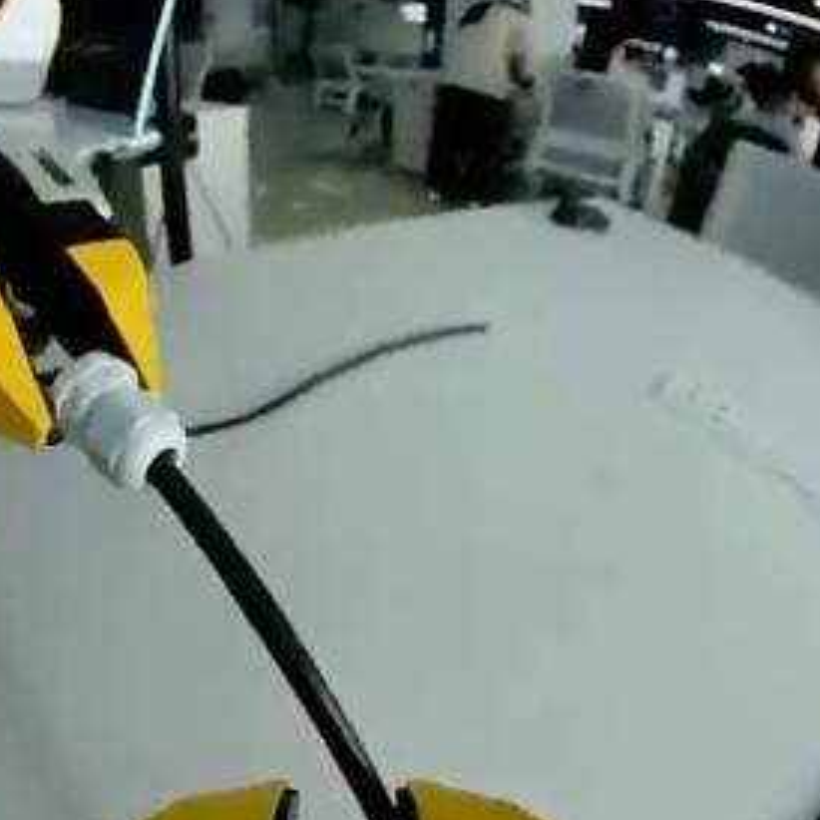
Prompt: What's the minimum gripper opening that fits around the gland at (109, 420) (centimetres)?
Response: 1.9 cm

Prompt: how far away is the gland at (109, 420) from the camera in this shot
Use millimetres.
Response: 122 mm

